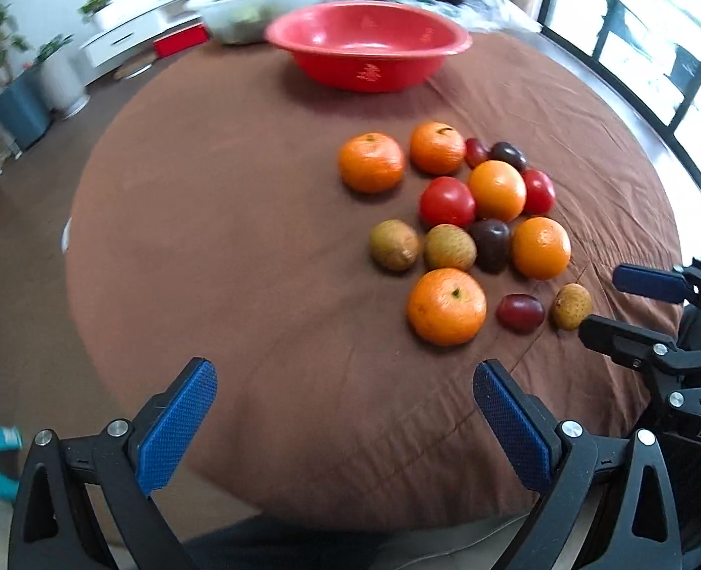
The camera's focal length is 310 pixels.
Of the surface at (387, 274) and the surface at (424, 372), the more distant from the viewpoint is the surface at (387, 274).
Of the surface at (467, 493) and the surface at (591, 263), the one sitting further away is the surface at (591, 263).
Along the depth axis, the surface at (175, 48) lies beyond the surface at (487, 402) by 123 cm.
The depth at the surface at (198, 198) is 20 cm.
The surface at (175, 48) and the surface at (467, 493) are 233 cm apart.
The actual distance between the surface at (198, 198) and the surface at (487, 402) is close to 22 cm.
